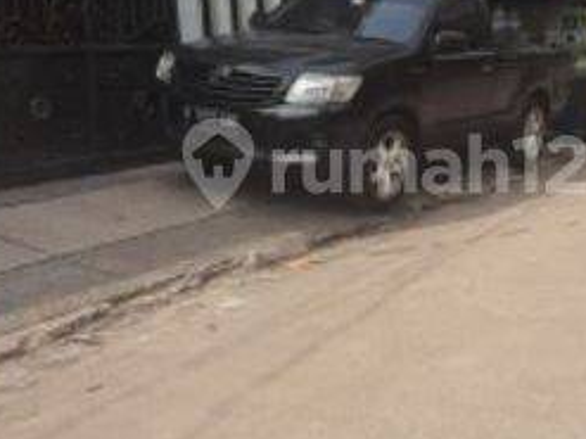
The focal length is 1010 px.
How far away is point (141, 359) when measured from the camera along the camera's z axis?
15.5 feet

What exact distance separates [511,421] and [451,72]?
16.9 feet

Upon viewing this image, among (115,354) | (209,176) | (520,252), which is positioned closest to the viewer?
(115,354)

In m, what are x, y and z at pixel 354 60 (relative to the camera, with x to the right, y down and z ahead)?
(0.45, -1.14, 7.19)

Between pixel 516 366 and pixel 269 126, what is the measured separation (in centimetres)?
326

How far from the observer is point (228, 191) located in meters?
7.67

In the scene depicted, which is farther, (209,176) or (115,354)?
(209,176)

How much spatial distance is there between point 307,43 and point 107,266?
2438mm

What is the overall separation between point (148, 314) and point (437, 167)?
4389mm

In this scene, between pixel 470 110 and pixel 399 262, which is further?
pixel 470 110

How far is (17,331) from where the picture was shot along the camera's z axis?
519 centimetres

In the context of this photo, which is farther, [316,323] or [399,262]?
[399,262]

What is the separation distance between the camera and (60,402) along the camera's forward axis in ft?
13.9

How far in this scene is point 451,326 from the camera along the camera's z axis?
15.7 ft

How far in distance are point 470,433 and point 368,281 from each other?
242 centimetres

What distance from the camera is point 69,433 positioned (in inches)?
152

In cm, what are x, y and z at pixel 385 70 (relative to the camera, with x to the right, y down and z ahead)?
(69, -111, 739)

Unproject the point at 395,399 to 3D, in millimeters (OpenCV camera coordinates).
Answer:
(394, 685, 3872)

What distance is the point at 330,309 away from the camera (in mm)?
5287

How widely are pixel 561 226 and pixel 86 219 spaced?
3277 millimetres

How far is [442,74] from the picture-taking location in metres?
8.16

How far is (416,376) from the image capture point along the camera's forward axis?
412 centimetres

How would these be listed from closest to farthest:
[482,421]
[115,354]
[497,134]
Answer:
1. [482,421]
2. [115,354]
3. [497,134]
